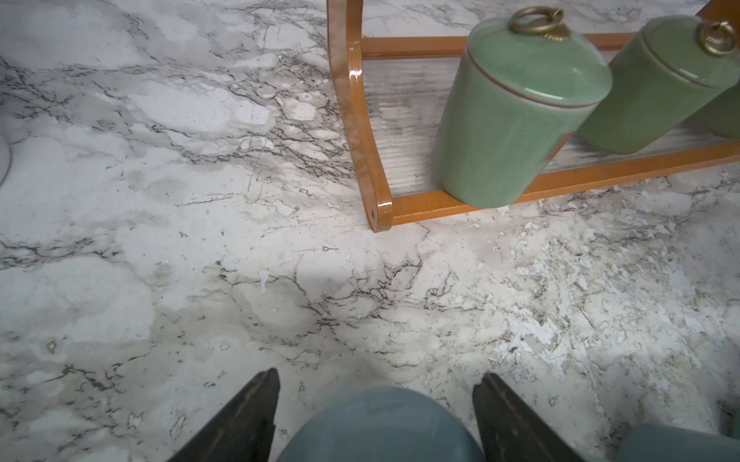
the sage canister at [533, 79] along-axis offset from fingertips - 7.7 centimeters
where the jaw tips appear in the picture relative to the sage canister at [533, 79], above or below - Below
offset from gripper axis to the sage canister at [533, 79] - Right by 7.5 centimeters / up by 9.4 centimeters
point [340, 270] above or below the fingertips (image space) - Above
